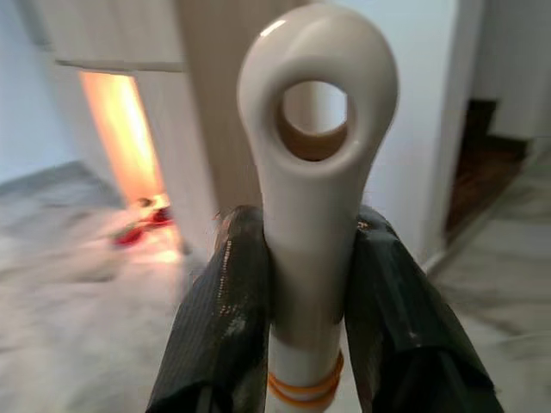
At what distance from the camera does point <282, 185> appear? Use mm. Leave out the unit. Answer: 67
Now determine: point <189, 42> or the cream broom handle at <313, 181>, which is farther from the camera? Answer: point <189, 42>
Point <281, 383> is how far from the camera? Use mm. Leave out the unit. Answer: 95
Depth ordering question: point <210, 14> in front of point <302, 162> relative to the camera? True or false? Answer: False.
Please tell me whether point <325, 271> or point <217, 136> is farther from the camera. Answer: point <217, 136>
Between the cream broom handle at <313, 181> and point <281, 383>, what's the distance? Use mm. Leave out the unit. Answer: 62
